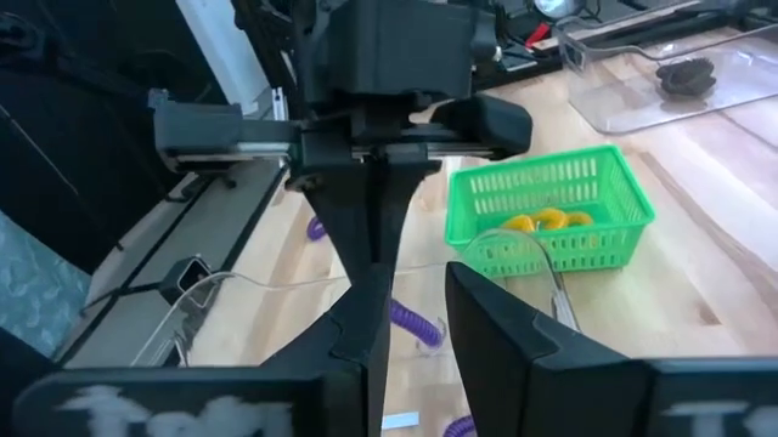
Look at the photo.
- From the wrist camera, does the green plastic basket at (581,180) show up left or right of the gripper?
- Right
- In the direction the gripper is pointing, how far off is the green plastic basket?
- 26.9 cm
